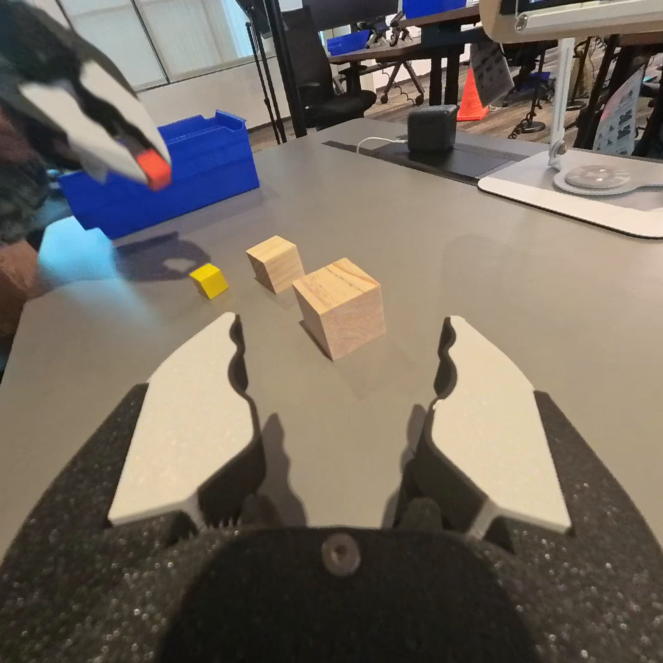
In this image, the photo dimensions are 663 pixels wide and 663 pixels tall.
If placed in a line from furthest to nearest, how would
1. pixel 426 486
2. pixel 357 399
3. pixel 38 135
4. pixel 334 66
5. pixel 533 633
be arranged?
pixel 334 66 → pixel 38 135 → pixel 357 399 → pixel 426 486 → pixel 533 633

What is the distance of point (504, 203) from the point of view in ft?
1.24

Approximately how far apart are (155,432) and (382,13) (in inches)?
204.43

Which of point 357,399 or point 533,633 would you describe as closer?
point 533,633

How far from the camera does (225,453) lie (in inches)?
2.72

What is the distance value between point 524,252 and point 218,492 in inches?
13.25

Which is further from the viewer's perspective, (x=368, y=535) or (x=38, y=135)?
(x=38, y=135)

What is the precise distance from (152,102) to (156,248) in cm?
492.9

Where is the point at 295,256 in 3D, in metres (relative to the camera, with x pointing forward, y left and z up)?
(0.325, 0.036, 0.076)

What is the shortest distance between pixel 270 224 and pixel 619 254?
15.84 inches

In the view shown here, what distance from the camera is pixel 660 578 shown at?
4.8 centimetres

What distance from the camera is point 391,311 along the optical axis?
0.915 ft

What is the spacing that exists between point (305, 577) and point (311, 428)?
0.17m

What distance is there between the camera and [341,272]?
9.76 inches

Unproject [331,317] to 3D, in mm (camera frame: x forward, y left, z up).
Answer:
(223, 0, 10)

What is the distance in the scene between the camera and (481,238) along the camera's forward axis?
0.33 meters

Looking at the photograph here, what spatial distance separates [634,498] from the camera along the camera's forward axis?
14.7 cm

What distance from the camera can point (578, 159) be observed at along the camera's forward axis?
0.42 metres

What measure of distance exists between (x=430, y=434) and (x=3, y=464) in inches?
12.70

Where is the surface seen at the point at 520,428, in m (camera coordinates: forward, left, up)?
(0.074, -0.046, -0.023)

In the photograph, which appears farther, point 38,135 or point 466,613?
point 38,135

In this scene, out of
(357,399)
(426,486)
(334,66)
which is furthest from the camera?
(334,66)

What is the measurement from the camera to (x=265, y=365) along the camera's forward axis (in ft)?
0.86
